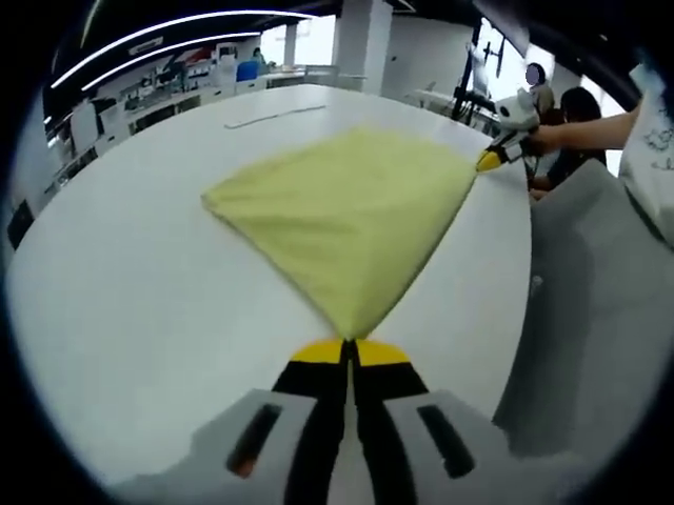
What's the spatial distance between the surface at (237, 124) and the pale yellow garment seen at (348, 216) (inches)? 16.3 inches
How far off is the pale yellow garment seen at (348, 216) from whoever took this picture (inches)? 7.8 inches
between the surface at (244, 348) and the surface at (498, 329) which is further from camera The surface at (498, 329)
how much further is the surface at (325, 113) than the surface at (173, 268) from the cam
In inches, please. 13.9 inches
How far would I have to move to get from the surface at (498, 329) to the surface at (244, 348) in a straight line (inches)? 7.1 inches
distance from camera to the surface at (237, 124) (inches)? 16.1 inches
